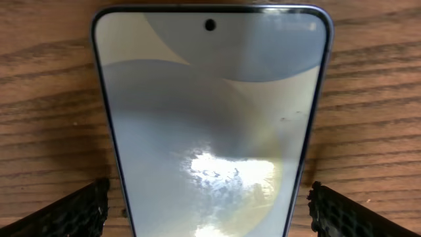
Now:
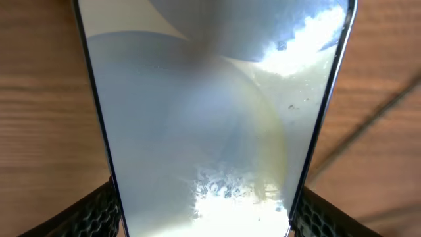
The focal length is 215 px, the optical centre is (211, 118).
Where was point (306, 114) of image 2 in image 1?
moved
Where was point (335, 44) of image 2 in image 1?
moved
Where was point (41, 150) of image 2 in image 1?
out of view
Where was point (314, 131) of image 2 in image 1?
on the gripper
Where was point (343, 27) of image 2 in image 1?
moved
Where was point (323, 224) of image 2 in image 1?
on the gripper
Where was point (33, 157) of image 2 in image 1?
out of view
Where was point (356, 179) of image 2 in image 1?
out of view
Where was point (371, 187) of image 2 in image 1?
out of view
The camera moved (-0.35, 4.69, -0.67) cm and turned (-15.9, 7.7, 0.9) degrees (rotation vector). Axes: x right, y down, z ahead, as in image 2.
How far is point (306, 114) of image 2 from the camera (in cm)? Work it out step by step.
Same point in image 1: it moved, so can't triangulate
Depth ≈ 6.6 cm
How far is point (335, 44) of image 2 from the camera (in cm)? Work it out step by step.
Same point in image 1: it moved, so can't triangulate
Depth ≈ 5.6 cm
